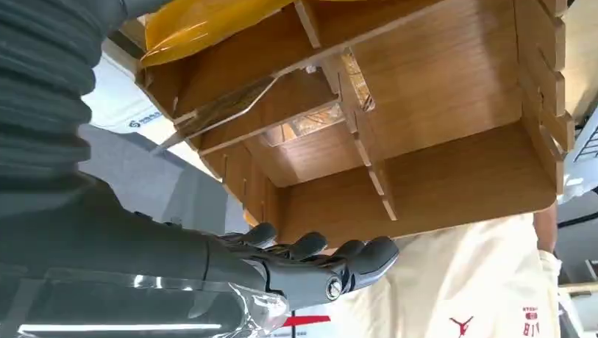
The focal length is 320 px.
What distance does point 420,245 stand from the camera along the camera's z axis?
28.29 inches

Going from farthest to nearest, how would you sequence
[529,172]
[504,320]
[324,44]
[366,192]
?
[504,320] > [366,192] > [529,172] > [324,44]

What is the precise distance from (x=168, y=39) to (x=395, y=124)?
0.506 ft

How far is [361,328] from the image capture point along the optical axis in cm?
66.1

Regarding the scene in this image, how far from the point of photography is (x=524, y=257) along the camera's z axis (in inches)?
28.38

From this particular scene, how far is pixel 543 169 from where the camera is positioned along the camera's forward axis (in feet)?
0.618

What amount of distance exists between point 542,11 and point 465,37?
0.044m

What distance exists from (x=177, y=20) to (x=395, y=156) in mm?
173

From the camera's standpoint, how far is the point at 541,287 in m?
0.713

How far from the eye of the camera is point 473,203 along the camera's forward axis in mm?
201

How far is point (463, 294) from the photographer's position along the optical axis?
64.9 cm

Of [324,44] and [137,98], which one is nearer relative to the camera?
[324,44]

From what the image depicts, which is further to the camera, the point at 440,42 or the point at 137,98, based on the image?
the point at 137,98

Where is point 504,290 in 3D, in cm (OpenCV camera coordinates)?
(44.5, 26.4, 67.6)

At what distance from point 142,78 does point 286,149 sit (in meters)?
0.115

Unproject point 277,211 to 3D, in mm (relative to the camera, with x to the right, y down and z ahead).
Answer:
(-18, 37, 277)

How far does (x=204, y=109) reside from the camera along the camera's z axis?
0.182m

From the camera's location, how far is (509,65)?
18.8cm

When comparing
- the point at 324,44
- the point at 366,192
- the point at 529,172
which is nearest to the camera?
the point at 324,44

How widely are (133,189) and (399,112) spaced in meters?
2.183

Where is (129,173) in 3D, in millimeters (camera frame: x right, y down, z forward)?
(-1007, 29, 1889)

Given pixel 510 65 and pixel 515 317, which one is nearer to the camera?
pixel 510 65

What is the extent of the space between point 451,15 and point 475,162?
9.6cm
